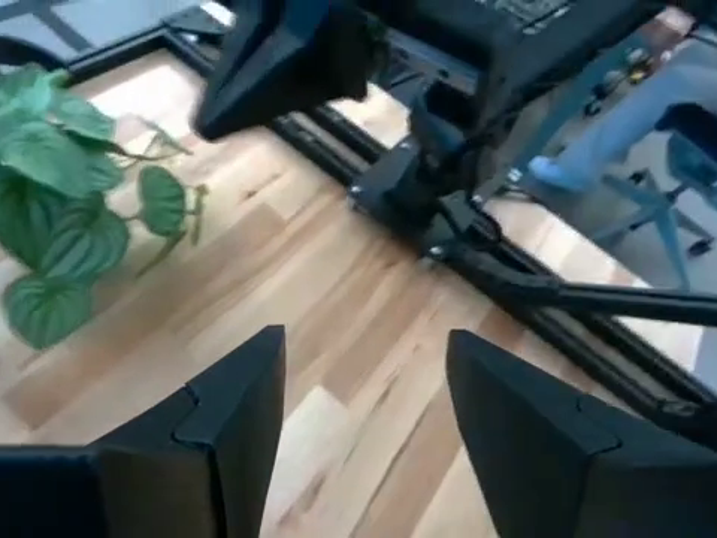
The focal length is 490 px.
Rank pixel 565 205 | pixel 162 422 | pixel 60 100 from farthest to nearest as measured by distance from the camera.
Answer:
pixel 565 205, pixel 60 100, pixel 162 422

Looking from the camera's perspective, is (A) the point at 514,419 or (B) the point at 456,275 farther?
(B) the point at 456,275

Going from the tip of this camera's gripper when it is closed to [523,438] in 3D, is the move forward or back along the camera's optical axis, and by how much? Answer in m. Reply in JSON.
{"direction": "back", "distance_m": 0.035}

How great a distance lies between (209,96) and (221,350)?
256mm

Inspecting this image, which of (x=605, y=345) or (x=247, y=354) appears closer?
(x=247, y=354)

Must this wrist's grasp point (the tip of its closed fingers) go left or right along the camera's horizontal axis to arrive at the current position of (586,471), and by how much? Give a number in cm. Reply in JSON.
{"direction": "right", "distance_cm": 2.6}

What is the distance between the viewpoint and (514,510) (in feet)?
0.26

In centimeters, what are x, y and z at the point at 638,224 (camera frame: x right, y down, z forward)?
(116.7, -18.4, 210.5)

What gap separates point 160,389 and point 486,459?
13.55 inches

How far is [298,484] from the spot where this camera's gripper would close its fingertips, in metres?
0.30

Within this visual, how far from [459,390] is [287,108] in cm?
16.5

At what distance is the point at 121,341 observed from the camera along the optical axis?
0.38 m

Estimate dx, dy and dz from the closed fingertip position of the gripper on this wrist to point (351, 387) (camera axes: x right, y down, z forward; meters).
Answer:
(-0.009, 0.085, 0.319)

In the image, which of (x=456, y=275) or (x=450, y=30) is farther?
(x=456, y=275)

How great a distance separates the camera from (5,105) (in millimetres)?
300

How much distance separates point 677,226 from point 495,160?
208.5cm

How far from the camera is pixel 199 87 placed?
1.855 ft

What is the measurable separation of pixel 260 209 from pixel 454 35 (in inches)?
12.58

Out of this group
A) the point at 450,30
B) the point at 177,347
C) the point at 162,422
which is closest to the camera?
the point at 162,422

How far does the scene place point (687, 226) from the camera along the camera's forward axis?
2.19 m

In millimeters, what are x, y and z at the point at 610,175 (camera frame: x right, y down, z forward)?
(1093, -407, 2189)

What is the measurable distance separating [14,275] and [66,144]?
5.58 inches

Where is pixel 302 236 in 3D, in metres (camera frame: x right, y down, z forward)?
(-0.059, -0.033, 0.499)

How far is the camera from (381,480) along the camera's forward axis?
394mm

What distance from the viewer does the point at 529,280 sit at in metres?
0.51

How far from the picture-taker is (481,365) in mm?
88

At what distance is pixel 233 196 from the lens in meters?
0.50
